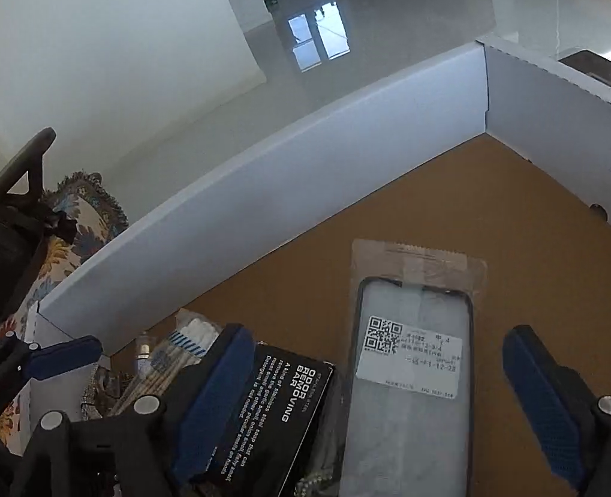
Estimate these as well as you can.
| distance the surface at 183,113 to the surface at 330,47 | 0.9 metres |
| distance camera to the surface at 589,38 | 1.2 metres |
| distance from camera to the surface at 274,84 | 1.8 metres |
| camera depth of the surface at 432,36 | 1.6 metres |
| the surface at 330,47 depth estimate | 1.9 metres |
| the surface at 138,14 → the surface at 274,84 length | 0.8 metres |
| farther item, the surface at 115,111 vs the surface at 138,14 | The surface at 115,111 |
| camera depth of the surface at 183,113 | 1.8 metres |
